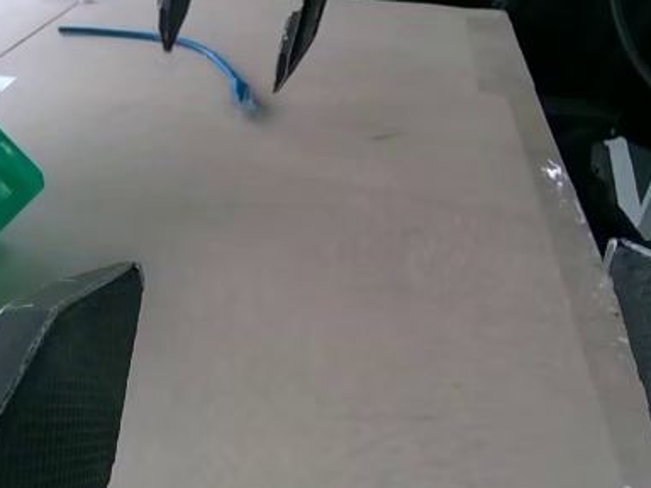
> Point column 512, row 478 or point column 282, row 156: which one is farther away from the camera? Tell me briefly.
Point column 282, row 156, by depth.
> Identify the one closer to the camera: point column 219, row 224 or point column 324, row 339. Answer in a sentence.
Point column 324, row 339 is closer.
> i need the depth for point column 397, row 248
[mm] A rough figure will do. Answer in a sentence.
It's roughly 319 mm from the lens.
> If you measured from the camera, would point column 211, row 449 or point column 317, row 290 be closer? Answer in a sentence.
Point column 211, row 449 is in front.
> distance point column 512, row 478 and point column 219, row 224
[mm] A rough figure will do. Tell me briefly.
Somewhere around 180 mm.
